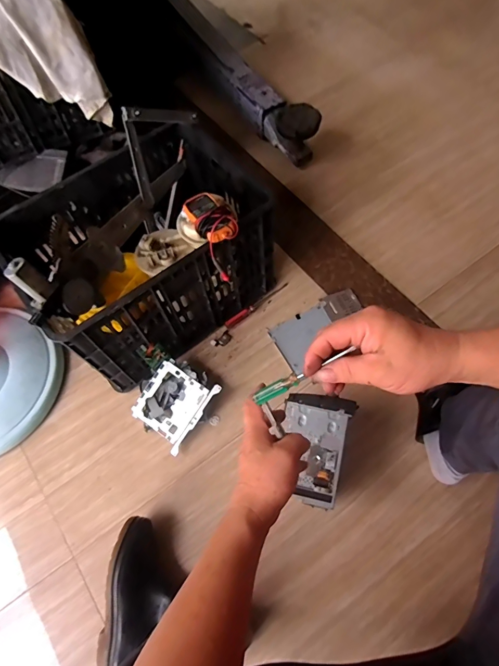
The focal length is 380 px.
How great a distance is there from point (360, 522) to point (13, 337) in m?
0.921

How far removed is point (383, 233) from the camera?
1107 mm

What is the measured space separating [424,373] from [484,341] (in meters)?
0.053

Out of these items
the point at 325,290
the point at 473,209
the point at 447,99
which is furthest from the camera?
the point at 447,99

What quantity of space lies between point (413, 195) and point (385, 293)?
35.4 centimetres

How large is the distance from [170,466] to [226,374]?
0.792 feet

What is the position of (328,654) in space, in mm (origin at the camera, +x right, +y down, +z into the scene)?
(138, 564, 605)

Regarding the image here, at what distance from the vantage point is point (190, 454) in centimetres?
80.5

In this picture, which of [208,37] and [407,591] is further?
[208,37]

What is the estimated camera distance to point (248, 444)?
37.1 cm

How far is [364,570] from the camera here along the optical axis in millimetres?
672

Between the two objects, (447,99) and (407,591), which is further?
(447,99)

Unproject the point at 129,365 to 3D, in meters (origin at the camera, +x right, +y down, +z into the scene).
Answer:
(-0.271, 0.077, 0.855)

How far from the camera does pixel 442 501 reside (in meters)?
0.721

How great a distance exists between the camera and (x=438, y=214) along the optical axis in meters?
1.110

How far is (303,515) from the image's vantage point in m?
0.716

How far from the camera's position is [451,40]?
1414 mm

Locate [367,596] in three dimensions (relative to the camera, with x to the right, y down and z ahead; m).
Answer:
(0.220, 0.492, 0.652)

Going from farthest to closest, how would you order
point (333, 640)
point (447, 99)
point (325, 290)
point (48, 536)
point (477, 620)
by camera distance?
1. point (447, 99)
2. point (325, 290)
3. point (48, 536)
4. point (333, 640)
5. point (477, 620)

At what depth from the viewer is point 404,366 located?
30.5 centimetres

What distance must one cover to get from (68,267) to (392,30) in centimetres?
148.0

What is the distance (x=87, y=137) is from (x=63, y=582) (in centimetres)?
99.1
